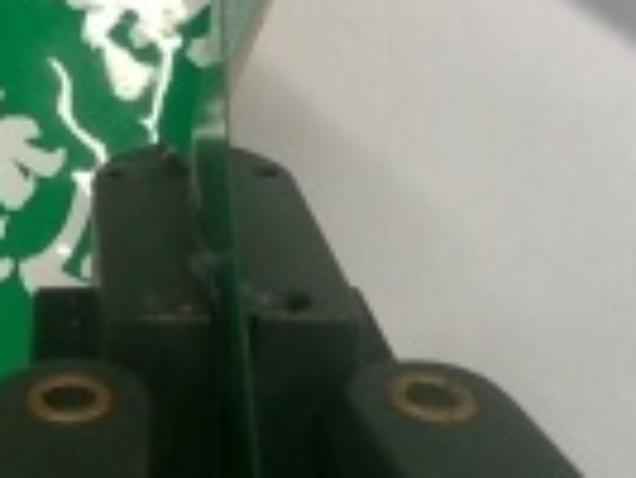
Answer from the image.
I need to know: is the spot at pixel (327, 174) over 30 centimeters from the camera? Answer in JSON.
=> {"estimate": false}
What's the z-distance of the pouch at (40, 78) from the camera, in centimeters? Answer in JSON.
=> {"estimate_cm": 17.4}
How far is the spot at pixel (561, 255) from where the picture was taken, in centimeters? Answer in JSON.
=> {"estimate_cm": 16.8}
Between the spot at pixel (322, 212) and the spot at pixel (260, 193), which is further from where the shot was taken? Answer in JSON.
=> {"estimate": "spot at pixel (322, 212)"}
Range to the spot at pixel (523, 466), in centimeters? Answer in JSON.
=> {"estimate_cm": 7.0}
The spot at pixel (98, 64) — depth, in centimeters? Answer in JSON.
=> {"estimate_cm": 17.7}
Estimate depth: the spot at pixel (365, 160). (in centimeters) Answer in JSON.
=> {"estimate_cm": 17.4}
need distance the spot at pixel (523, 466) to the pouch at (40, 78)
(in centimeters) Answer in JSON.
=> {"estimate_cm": 12.8}
